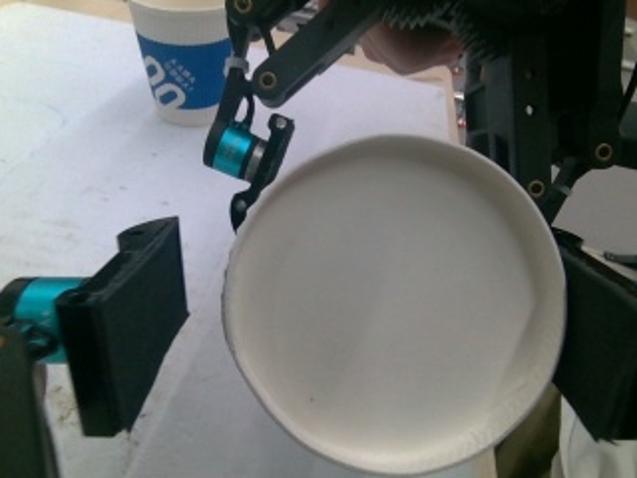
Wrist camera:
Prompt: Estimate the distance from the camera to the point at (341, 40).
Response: Approx. 0.121 m

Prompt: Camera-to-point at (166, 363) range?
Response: Approx. 0.201 m

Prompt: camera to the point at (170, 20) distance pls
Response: Approx. 0.278 m

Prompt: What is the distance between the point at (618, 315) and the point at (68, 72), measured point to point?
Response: Approx. 0.445 m

